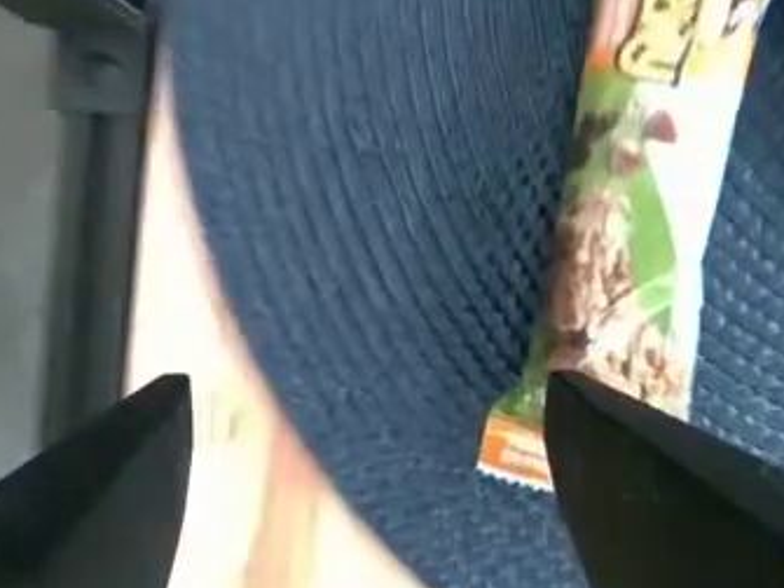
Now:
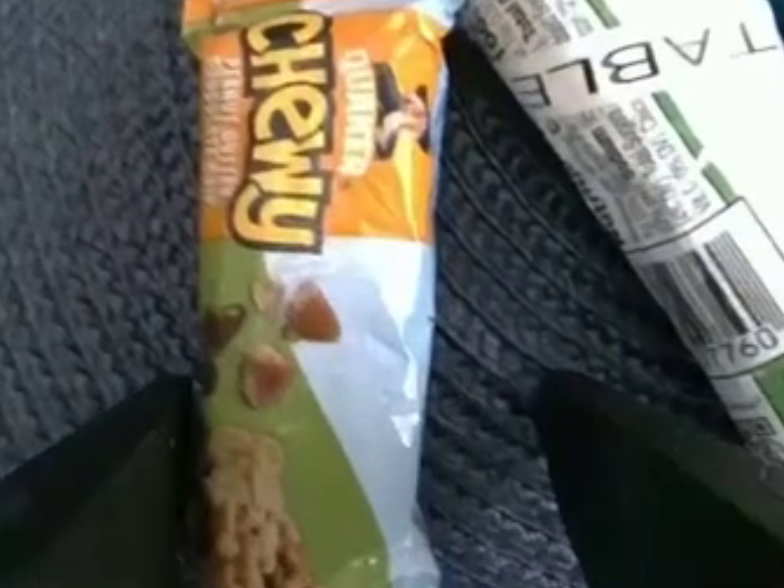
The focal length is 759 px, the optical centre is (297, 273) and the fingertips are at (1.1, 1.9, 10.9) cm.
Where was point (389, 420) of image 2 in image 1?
[696, 199]
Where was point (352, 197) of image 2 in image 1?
[704, 55]
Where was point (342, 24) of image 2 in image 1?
out of view
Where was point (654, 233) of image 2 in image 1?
out of view
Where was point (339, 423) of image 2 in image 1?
[665, 195]
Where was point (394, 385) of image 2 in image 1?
[703, 178]
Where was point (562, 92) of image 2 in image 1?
out of view
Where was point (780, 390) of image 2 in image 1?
out of view
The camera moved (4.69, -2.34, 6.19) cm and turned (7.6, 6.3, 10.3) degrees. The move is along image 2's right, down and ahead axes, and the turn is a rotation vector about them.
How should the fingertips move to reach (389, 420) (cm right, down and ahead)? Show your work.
Match in image 1: (696, 199)
Lens distortion: small
With the camera's turn undone = (696, 199) rotated by (-7.6, -6.3, -10.3) degrees = (583, 242)
Shift in x = 583 − 389 = 194 px
Pixels from centre = 583 − 297 = 286 px
Depth = (focal length × move right − pixels from centre × move ahead) / shift = (759 × 4.69 − 286 × 6.19) / 194 = (3559.71 − 1770.34) / 194 = 1789.37 / 194 = 9.2 cm
Right of the camera = (x − centre x) × depth / focal length = (389 − 297) × 9.2 / 759 = 1.1 cm
Down from the camera = (y − centre y) × depth / focal length = (420 − 273) × 9.2 / 759 = 1.8 cm
Offset = (right, down, depth) − fingertips = (1.1, 1.8, 9.2) − (1.1, 1.9, 10.9) = (0.0, -0.1, -1.7) cm
Would the fingertips close on that exact spot? yes
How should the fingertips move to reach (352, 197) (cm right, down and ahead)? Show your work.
Match in image 1: (704, 55)
Lens distortion: small
With the camera's turn undone = (704, 55) rotated by (-7.6, -6.3, -10.3) degrees = (559, 112)
Shift in x = 559 − 352 = 207 px
Pixels from centre = 559 − 297 = 262 px
Depth = (focal length × move right − pixels from centre × move ahead) / shift = (759 × 4.69 − 262 × 6.19) / 207 = (3559.71 − 1621.78) / 207 = 1937.93 / 207 = 9.4 cm
Right of the camera = (x − centre x) × depth / focal length = (352 − 297) × 9.4 / 759 = 0.7 cm
Down from the camera = (y − centre y) × depth / focal length = (197 − 273) × 9.4 / 759 = -0.9 cm
Offset = (right, down, depth) − fingertips = (0.7, -0.9, 9.4) − (1.1, 1.9, 10.9) = (-0.4, -2.8, -1.5) cm
Would the fingertips close on that exact spot? no
